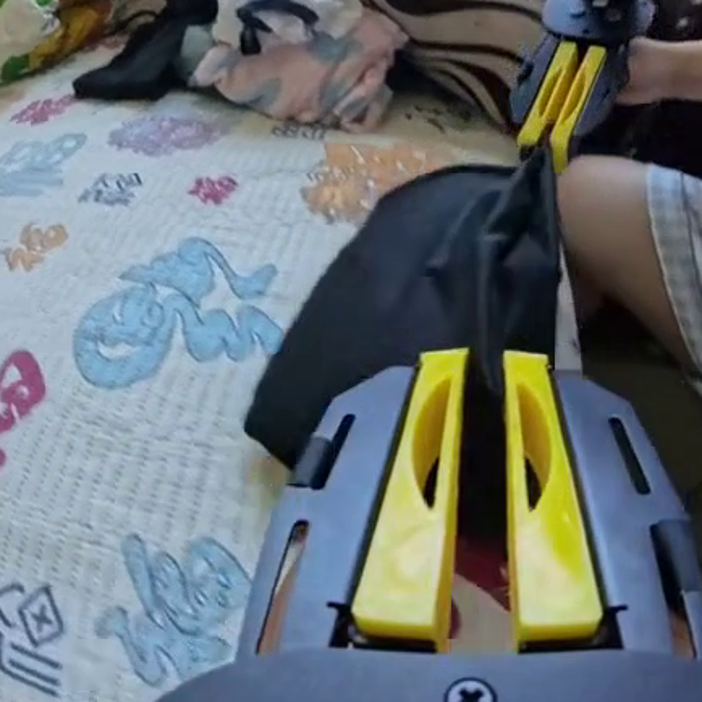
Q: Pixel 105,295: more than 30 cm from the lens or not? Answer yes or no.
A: yes
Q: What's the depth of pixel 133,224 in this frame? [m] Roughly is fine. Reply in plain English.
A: Pixel 133,224 is at a depth of 0.44 m.
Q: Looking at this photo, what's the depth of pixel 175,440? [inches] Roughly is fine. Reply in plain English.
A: In camera coordinates, pixel 175,440 has a depth of 12 in.
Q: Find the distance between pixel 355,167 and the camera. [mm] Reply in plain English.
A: Pixel 355,167 has a depth from the camera of 521 mm.
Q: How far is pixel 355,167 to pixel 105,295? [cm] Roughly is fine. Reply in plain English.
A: A string stretched from pixel 355,167 to pixel 105,295 would measure 31 cm.
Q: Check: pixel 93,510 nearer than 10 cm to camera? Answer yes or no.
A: no
